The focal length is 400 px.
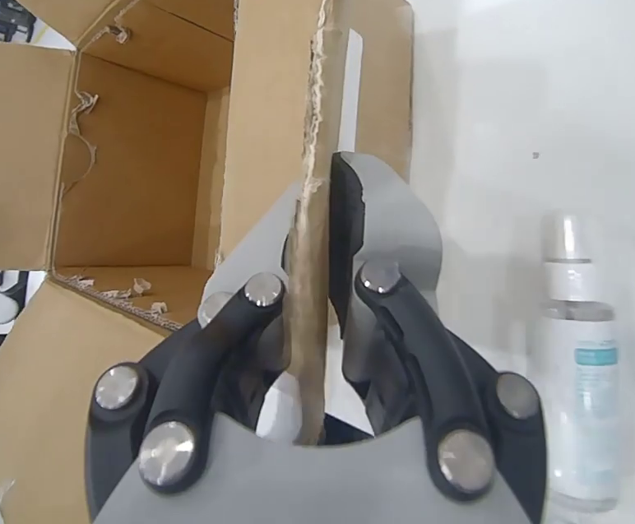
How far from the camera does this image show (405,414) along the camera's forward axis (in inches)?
3.08

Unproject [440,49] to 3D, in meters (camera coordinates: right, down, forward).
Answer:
(0.089, -0.153, 0.264)

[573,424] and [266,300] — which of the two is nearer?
[266,300]

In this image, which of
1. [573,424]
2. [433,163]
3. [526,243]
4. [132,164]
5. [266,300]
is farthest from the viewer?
[132,164]

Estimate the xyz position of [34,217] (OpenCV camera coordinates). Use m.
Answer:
(-0.260, -0.039, 0.360)

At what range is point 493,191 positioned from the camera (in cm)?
24.6

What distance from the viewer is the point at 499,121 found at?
24.0 centimetres

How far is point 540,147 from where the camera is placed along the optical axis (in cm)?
22.3

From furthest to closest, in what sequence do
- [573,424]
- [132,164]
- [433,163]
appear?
[132,164] > [433,163] > [573,424]

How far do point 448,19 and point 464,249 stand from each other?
167mm

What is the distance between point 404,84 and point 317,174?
195 mm

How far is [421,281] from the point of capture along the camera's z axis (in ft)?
0.319

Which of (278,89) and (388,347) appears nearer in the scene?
(388,347)

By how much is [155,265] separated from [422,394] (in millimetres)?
413

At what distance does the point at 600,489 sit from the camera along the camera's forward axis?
0.192 meters

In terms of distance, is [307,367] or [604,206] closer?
[307,367]

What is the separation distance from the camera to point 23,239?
0.360m

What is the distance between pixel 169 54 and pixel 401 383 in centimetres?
38.9

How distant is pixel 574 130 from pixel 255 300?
8.59 inches

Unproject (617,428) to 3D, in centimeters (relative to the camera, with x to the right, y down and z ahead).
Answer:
(14.1, 8.0, 19.2)

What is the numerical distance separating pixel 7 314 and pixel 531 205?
2.514 m

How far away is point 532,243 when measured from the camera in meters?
0.232

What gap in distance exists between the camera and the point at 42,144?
1.163 feet
